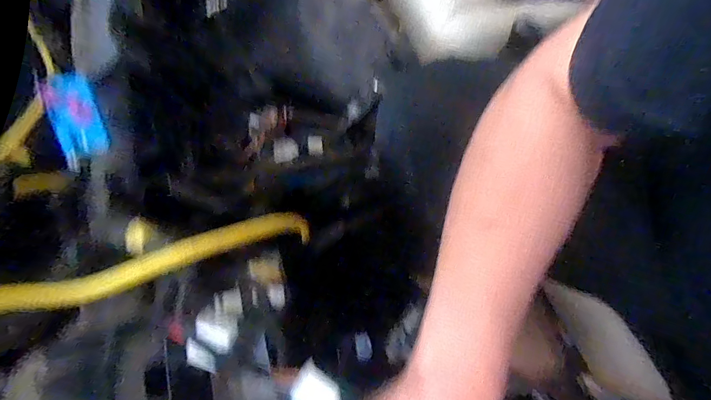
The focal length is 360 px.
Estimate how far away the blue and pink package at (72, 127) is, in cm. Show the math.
Opposite edges: (57, 74), (90, 156)
Actual size ≈ 5.7 cm
Size in pixels = √((90 − 57)² + (156 − 74)²) = 88 px
Distance from the camera = focal length × actual size ÷ size in pixels = 360 × 5.7 ÷ 88 = 23.3 cm
